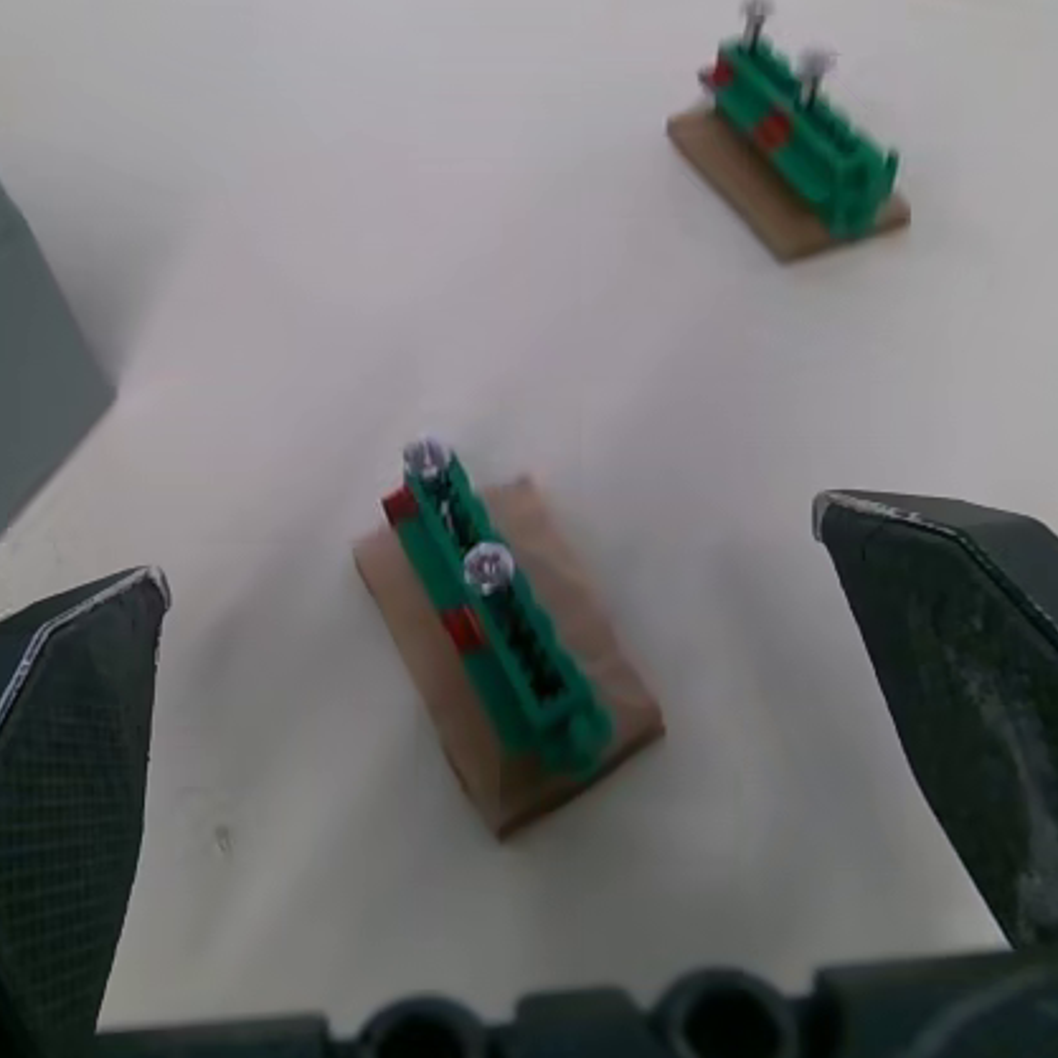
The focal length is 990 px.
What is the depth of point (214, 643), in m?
0.148
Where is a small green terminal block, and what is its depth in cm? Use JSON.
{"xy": [546, 711], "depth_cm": 11.6}
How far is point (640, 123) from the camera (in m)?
0.209
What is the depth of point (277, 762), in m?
0.136
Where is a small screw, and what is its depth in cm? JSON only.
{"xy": [488, 564], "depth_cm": 12.3}
